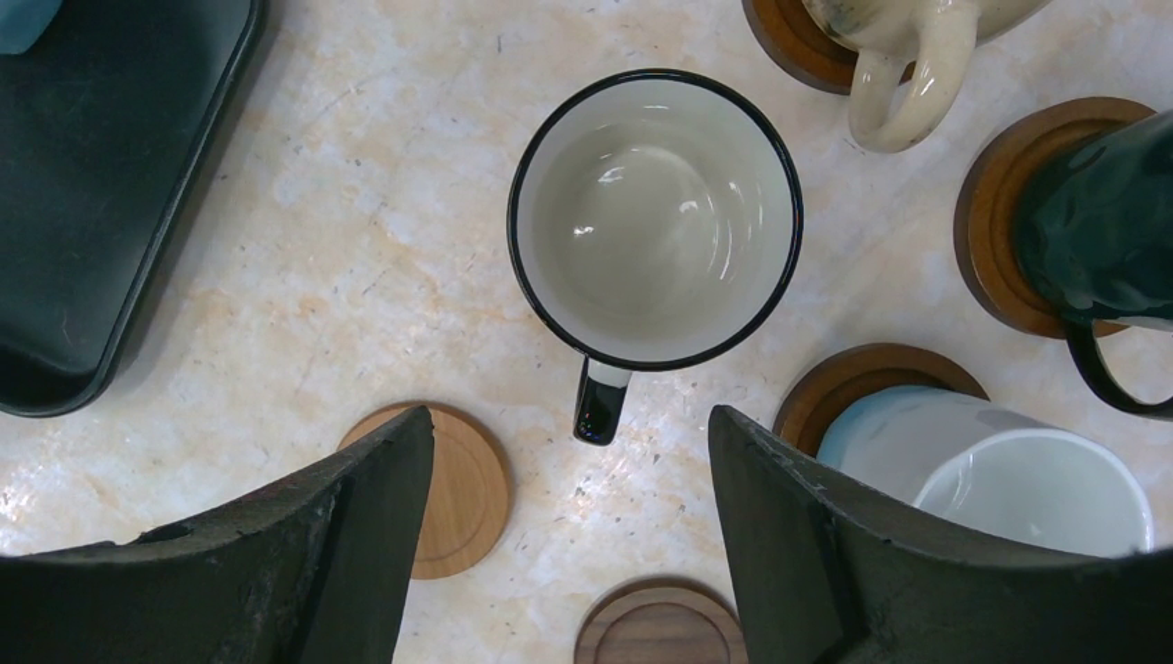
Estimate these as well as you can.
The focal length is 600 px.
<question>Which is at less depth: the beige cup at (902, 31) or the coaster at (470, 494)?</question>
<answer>The beige cup</answer>
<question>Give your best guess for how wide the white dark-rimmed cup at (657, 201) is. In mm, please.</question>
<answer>88mm</answer>
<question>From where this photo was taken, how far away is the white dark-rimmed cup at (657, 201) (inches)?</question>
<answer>10.7in</answer>
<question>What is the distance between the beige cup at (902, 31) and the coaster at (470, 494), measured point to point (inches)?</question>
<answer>10.3in</answer>
